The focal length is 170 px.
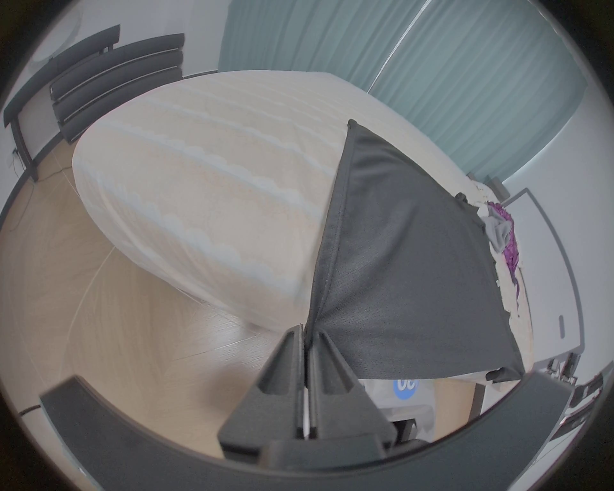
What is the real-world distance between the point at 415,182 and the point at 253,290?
31.3 cm

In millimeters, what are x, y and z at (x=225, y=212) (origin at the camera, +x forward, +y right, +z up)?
(129, -69, 28)

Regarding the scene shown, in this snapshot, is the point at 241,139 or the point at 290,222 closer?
the point at 290,222

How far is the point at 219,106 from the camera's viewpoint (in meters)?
0.19

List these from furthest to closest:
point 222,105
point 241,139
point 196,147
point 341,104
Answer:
point 341,104, point 222,105, point 241,139, point 196,147

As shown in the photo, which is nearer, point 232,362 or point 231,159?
point 231,159

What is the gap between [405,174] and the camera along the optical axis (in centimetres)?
25.2

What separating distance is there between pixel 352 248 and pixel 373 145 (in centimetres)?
22.9

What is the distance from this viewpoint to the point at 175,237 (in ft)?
0.39

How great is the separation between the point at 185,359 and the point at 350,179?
1.939 ft

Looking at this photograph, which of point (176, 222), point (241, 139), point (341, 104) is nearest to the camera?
point (176, 222)

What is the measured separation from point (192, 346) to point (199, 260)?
446mm

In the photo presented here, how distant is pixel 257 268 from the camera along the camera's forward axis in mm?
127

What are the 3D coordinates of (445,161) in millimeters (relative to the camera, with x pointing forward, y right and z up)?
(700, 785, 479)

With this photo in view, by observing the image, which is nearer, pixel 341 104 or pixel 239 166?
pixel 239 166

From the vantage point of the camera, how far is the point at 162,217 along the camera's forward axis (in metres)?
0.11

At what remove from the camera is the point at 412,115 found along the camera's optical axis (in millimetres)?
1089

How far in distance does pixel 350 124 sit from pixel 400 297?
0.34 meters

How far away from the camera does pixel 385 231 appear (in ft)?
0.55

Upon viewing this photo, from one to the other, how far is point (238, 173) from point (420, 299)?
0.756ft

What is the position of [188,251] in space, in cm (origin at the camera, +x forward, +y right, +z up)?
(12.5, -10.3, -0.5)

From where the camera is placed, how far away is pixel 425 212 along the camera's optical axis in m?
0.23

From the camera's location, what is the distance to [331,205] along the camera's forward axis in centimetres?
16.7
